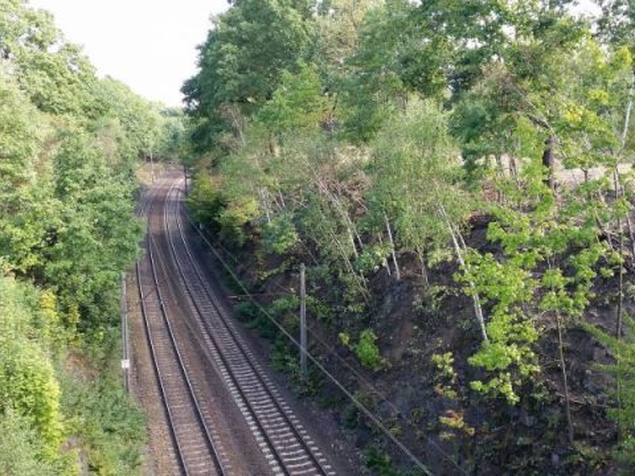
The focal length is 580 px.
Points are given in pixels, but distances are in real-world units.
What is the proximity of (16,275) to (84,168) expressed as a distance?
5467mm

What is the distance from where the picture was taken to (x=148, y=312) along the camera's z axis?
34.3 m

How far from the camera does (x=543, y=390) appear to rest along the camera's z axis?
16.8 m

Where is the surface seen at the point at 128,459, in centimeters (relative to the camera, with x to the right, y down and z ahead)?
(-667, 786, 2091)

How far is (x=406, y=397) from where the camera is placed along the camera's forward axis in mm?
21649

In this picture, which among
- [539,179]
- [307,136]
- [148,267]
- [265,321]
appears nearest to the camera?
[539,179]

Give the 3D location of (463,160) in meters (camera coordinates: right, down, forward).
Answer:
(4.84, -2.56, 18.94)

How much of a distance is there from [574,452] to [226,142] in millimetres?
26622

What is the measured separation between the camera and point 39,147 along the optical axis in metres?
27.0

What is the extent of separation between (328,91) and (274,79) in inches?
222

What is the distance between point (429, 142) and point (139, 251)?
16739mm

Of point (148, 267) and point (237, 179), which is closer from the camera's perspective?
point (237, 179)

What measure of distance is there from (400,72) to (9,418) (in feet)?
55.2

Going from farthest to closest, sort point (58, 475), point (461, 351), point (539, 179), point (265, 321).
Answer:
point (265, 321), point (461, 351), point (58, 475), point (539, 179)

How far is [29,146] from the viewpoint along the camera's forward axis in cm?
2523

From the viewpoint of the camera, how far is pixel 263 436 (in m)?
22.8

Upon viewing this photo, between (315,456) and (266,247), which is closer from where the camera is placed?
(315,456)

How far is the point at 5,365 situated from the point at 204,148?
28.0 m

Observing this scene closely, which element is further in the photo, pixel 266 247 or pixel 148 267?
pixel 148 267

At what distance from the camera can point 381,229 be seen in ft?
85.0

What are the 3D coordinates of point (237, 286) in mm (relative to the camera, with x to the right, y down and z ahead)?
(-5235, 3171, 38362)

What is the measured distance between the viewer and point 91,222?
26.7m

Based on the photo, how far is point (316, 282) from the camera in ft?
101
